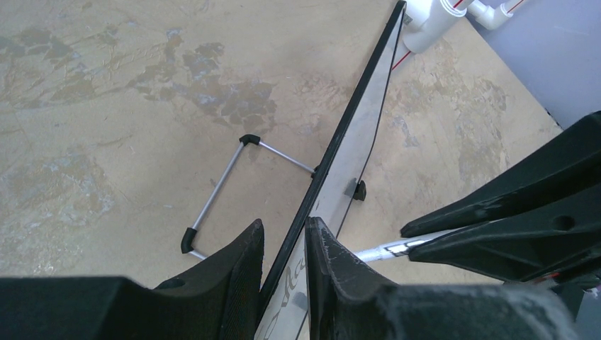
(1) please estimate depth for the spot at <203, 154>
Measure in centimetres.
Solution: 35.2 centimetres
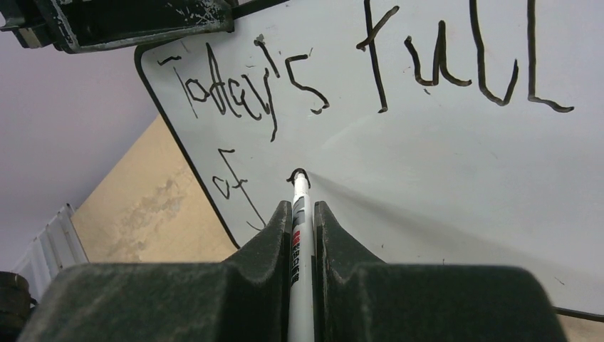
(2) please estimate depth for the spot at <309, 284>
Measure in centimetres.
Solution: 9.7 centimetres
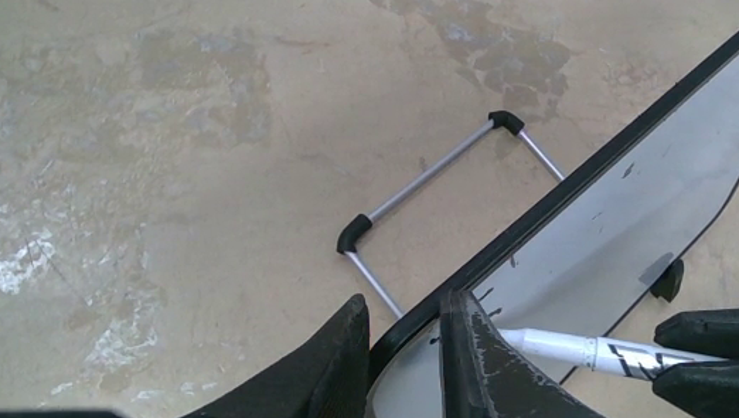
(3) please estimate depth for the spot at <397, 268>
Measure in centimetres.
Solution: 36.7 centimetres
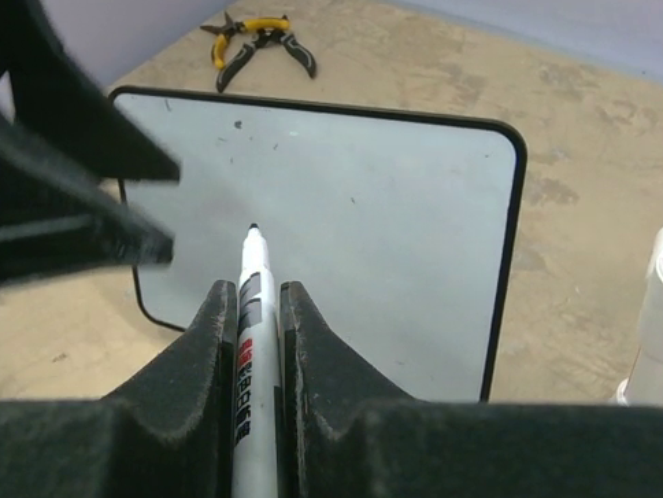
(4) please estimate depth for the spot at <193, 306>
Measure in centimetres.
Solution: 48.7 centimetres
